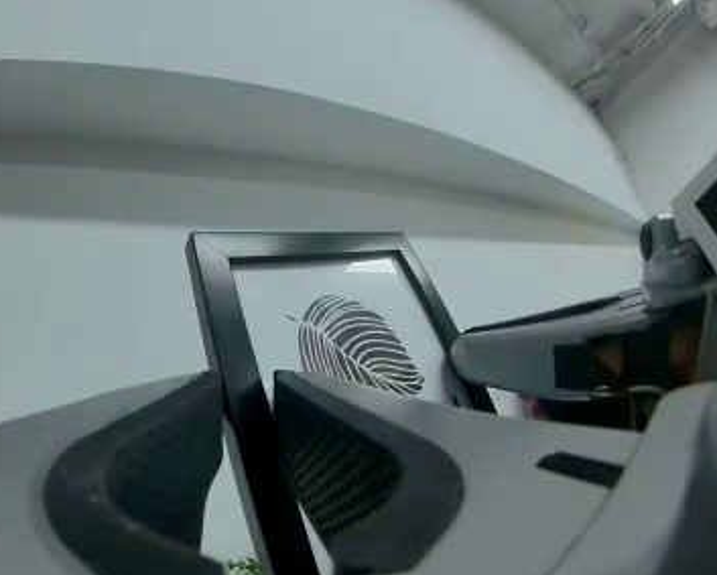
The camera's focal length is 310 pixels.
Say which is more distant from the camera: the ledge at (147, 124) or point (321, 23). Point (321, 23).
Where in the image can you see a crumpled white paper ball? Not found.
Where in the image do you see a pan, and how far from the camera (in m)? Not in frame.
